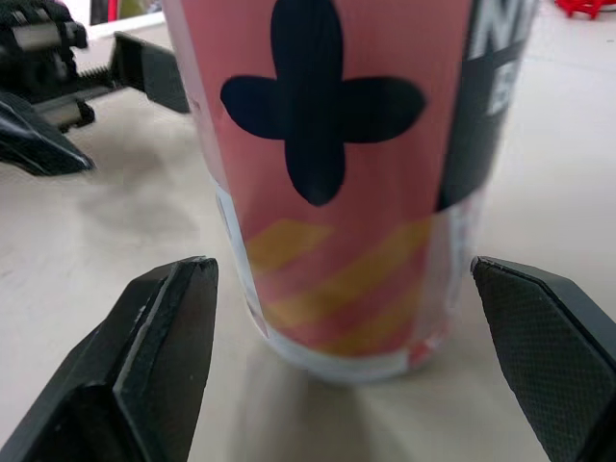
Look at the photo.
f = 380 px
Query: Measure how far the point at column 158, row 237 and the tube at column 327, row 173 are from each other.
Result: 4.5 inches.
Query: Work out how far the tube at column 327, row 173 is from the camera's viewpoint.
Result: 2.6 inches.
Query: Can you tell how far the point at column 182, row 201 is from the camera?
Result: 6.9 inches.
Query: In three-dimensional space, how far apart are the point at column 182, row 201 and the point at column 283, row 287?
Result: 4.2 inches.
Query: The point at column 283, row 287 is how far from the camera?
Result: 3.4 inches.
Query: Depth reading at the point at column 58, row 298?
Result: 5.4 inches.
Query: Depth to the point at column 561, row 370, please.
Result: 2.6 inches.
